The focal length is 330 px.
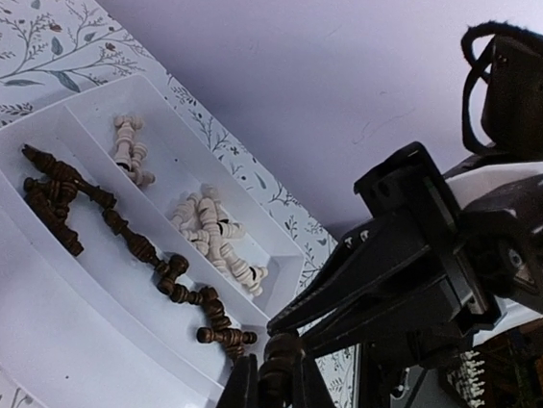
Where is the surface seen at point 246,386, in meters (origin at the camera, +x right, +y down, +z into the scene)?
(-0.006, 0.046, 0.073)

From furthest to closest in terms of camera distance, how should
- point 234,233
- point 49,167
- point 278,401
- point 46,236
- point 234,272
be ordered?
point 234,233, point 234,272, point 49,167, point 46,236, point 278,401

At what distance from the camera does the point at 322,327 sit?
132 millimetres

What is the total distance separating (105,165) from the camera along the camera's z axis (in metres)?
0.231

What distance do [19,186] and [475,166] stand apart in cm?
29.7

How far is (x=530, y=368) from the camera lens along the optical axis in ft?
7.021

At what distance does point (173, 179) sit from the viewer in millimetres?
311

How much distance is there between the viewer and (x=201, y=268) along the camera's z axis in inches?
10.25

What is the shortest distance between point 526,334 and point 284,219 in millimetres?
3594

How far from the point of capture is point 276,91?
17.60 inches

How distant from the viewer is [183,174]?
32.5 cm

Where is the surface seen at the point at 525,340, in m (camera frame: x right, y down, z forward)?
(2.578, 1.387, 2.445)

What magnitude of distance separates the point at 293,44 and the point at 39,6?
1.079 ft

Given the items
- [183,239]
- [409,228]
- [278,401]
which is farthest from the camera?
[183,239]

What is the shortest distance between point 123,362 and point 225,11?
0.421 meters

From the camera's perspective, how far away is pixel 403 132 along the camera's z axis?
1.475ft

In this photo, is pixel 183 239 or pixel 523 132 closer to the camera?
pixel 523 132

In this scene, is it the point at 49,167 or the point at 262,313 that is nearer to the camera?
the point at 49,167

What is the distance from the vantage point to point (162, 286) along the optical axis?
235 millimetres

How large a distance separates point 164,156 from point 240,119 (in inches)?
7.39

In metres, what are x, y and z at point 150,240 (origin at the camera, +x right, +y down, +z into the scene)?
(-0.100, 0.030, 0.256)

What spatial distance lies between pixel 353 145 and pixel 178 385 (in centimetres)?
39.5

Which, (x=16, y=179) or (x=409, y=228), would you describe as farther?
(x=16, y=179)
